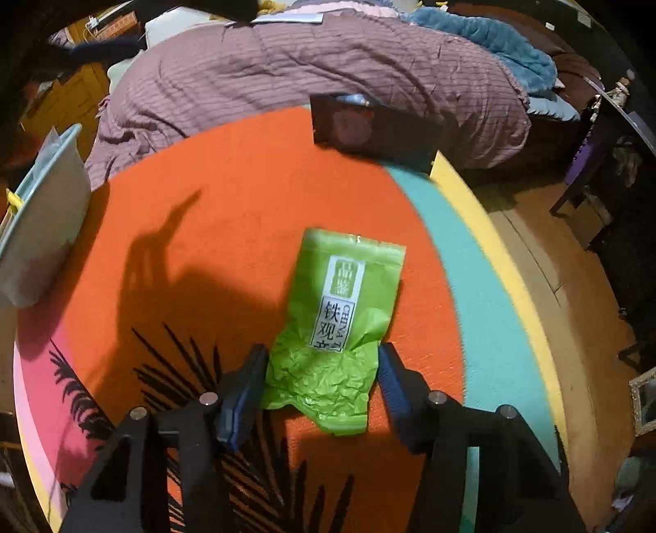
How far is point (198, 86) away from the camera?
32.1cm

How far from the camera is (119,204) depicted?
20.4cm

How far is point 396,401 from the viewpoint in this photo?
0.086 meters

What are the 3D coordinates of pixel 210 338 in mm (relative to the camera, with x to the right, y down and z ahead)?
(-68, 32, 144)

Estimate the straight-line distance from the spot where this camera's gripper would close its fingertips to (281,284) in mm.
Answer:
53

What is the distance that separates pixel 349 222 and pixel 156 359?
16.5 cm

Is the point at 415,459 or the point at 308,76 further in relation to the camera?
the point at 308,76

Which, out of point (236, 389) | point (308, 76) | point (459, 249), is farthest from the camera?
point (308, 76)

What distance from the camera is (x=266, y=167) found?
203mm

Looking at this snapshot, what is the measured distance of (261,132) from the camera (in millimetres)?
227

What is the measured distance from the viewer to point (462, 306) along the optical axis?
0.481 ft

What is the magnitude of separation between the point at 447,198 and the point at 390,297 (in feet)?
0.416

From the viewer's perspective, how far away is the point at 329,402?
0.110 metres

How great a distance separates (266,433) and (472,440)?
104mm

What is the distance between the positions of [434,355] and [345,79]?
484mm

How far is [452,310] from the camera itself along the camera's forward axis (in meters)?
0.146

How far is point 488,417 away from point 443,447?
0.024 meters

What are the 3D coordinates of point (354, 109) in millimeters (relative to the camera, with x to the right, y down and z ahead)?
(26, -135, 158)

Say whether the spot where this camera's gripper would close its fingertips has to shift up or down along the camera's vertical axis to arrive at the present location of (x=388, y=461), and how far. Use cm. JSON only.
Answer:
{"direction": "down", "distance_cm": 5.9}

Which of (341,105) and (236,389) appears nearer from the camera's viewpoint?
(236,389)

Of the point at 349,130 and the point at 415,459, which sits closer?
the point at 415,459

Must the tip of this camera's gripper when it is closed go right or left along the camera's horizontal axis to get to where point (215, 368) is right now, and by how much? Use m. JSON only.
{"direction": "left", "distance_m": 0.064}

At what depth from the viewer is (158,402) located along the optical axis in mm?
126

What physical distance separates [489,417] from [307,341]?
3.48 inches

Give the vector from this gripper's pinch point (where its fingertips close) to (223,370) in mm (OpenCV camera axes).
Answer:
(-59, 13, 6)

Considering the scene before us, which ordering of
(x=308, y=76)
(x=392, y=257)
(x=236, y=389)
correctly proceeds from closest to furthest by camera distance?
(x=236, y=389), (x=392, y=257), (x=308, y=76)

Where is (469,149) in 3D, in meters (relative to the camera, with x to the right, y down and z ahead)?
(0.384, -0.354, 0.499)
